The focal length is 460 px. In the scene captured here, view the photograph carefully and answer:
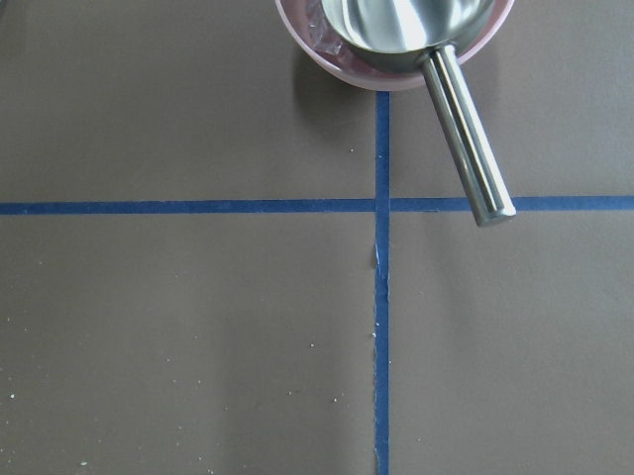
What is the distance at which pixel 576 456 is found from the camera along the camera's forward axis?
0.313 meters

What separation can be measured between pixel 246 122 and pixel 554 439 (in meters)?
0.318

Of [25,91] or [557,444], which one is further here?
[25,91]

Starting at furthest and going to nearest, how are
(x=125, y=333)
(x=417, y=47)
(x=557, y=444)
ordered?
(x=125, y=333) → (x=557, y=444) → (x=417, y=47)

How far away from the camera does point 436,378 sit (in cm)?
32.6

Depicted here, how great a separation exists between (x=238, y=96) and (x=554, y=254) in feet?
0.850

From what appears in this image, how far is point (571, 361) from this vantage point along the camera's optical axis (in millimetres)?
316

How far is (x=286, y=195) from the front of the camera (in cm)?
34.5

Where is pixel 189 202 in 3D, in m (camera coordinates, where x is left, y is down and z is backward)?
(0.100, -0.026, -0.355)

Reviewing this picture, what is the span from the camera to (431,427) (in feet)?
1.067

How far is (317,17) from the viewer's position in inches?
12.00

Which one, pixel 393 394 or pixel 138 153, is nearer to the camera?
pixel 393 394

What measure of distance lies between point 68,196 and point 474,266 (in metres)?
0.319

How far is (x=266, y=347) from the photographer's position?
0.343 m

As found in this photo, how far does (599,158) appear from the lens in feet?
1.046

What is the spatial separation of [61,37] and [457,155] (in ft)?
1.111

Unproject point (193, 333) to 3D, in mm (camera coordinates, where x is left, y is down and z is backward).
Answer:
(95, 75, -350)

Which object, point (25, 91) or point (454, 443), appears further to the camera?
point (25, 91)

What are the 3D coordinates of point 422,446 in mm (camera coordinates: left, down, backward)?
(-74, 150, -326)

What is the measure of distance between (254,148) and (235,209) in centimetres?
4.8

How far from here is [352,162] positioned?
13.39 inches

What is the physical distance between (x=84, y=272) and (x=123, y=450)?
0.142m

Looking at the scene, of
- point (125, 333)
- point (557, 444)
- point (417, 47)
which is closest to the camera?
point (417, 47)
